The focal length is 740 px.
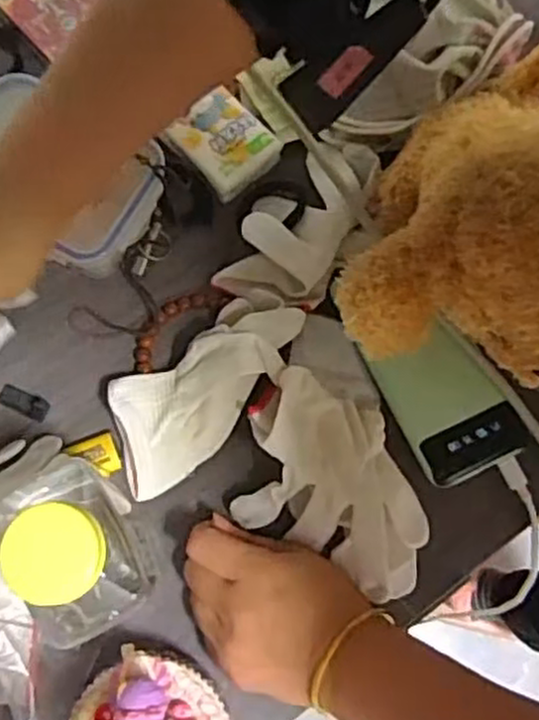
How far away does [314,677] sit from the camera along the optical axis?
407 millimetres

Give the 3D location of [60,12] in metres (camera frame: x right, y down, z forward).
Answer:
(-0.146, -0.244, 0.504)

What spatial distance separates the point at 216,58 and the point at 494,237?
146 millimetres

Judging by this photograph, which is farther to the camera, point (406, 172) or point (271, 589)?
point (406, 172)

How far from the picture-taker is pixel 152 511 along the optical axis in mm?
447

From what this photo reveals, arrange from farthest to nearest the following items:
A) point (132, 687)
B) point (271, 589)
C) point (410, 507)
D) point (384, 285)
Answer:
1. point (410, 507)
2. point (271, 589)
3. point (132, 687)
4. point (384, 285)

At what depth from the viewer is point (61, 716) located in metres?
0.396

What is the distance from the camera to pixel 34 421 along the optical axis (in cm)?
45.6

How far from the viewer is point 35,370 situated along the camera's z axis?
46.5 cm

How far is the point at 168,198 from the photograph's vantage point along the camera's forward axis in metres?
0.480

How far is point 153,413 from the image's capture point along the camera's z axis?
44.8 cm

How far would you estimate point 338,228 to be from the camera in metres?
0.468

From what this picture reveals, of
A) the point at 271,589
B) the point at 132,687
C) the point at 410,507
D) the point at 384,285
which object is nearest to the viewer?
the point at 384,285

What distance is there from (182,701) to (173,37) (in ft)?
1.079

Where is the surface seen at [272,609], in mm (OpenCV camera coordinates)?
(1, 130, 395)

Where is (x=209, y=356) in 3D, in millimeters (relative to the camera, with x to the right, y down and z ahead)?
(-36, -2, 436)

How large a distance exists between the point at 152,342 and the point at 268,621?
0.181 meters

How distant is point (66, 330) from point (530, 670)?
1.035 m

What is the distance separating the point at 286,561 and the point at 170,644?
0.091 meters

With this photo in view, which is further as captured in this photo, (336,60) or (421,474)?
(421,474)

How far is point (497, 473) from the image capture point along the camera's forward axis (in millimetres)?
456

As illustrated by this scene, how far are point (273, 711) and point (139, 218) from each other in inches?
11.63

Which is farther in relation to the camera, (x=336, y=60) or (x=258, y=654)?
(x=258, y=654)
